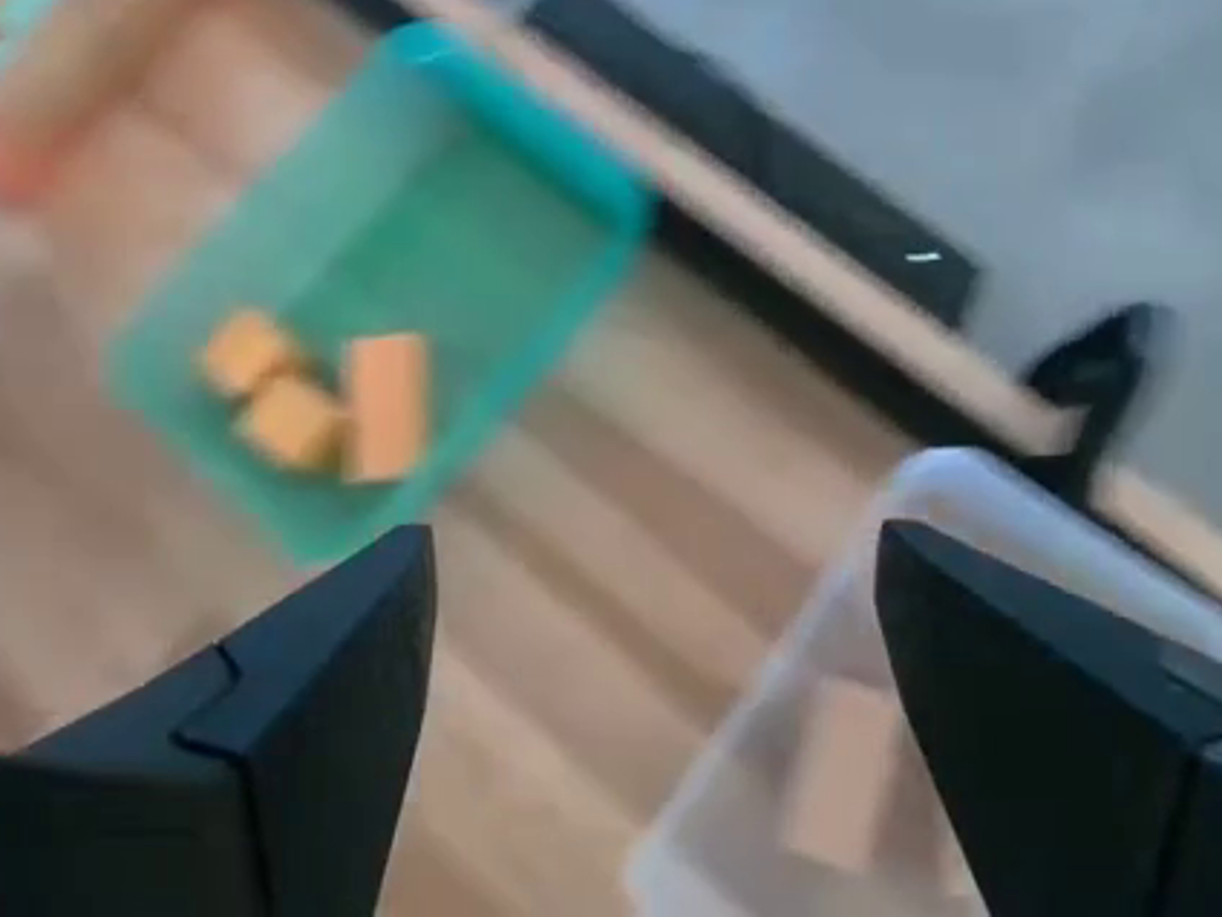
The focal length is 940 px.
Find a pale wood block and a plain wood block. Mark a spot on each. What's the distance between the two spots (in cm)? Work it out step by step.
Pale wood block: pixel (249, 356), depth ~ 38.9 cm
Plain wood block: pixel (843, 771), depth ~ 33.3 cm
Gap across the image ~ 27.6 cm
Depth gap = 38.9 - 33.3 = 5.6 cm
Straight-line distance = sqrt(gap across the image**2 + depth gap**2) = sqrt(27.6**2 + 5.6**2) = 28.2 cm
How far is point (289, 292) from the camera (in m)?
0.416
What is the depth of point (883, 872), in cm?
35.1
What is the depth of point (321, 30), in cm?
44.8
